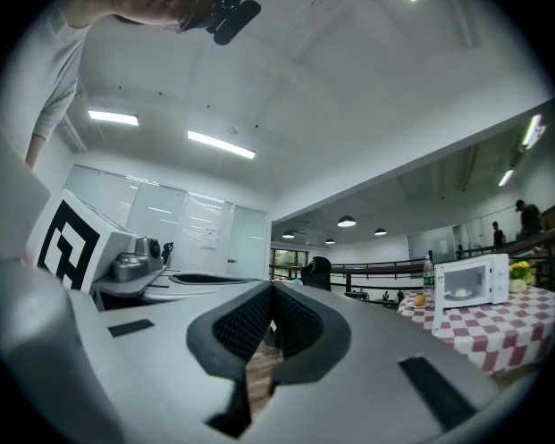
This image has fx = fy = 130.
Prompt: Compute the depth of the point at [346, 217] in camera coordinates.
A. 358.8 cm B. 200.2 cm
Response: A

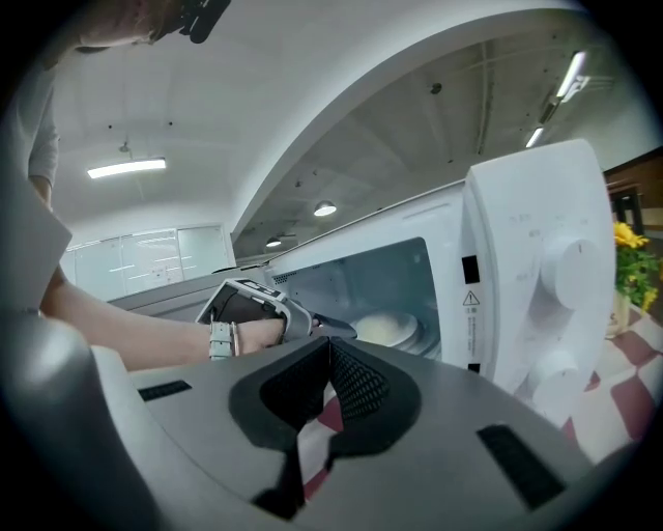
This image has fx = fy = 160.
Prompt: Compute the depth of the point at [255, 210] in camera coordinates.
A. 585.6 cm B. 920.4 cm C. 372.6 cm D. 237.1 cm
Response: D

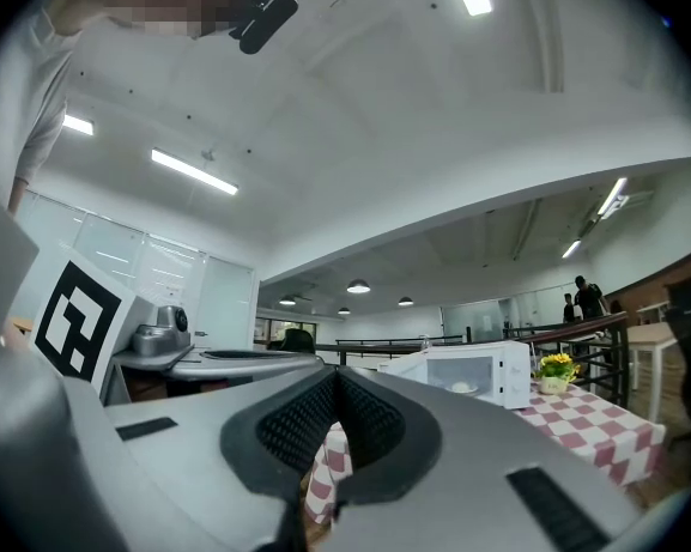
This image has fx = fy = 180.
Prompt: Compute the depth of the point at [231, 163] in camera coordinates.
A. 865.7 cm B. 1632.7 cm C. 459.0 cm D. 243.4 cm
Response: D

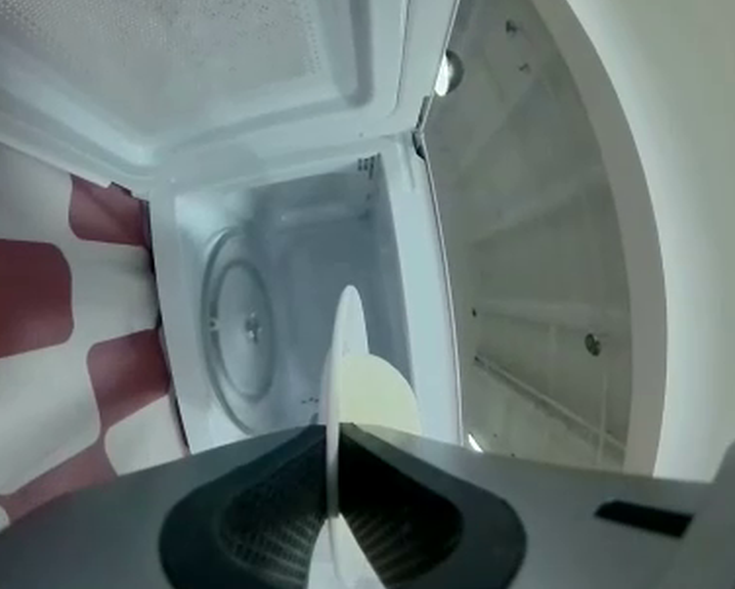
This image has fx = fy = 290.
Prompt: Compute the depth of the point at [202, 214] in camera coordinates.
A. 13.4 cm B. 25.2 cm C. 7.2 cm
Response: B

